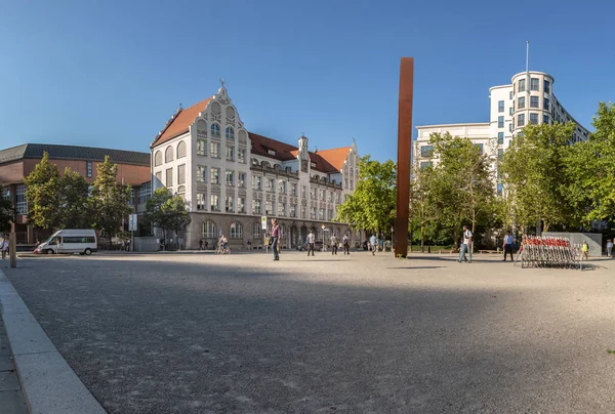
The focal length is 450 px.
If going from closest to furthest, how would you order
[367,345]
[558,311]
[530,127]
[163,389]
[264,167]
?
[163,389] → [367,345] → [558,311] → [530,127] → [264,167]

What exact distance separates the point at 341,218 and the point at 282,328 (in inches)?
1795

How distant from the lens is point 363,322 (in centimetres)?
654

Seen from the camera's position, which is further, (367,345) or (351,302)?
(351,302)

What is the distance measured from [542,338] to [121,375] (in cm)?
486

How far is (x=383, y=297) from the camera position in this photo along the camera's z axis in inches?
367

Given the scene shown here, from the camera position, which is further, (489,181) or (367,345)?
(489,181)

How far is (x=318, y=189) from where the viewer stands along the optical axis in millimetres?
77875

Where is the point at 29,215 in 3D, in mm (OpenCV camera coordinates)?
(-31781, 995, 51250)

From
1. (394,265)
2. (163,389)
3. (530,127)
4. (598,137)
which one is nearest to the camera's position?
(163,389)

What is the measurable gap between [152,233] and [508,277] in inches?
2097

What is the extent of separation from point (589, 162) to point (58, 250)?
43.6 metres

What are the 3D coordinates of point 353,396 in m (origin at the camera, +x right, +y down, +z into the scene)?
(0.35, 1.47, 3.49)

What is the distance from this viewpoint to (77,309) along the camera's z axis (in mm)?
7289

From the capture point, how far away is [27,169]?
7194 centimetres

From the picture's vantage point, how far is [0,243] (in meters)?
31.2

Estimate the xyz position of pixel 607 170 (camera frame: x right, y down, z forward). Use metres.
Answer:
(21.78, -2.64, 32.59)

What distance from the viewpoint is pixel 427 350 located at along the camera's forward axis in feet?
16.0

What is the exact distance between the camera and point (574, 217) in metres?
40.0

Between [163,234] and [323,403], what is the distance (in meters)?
56.9

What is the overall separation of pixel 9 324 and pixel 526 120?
79459 millimetres

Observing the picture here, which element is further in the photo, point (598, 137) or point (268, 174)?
point (268, 174)

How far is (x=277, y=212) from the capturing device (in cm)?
6794
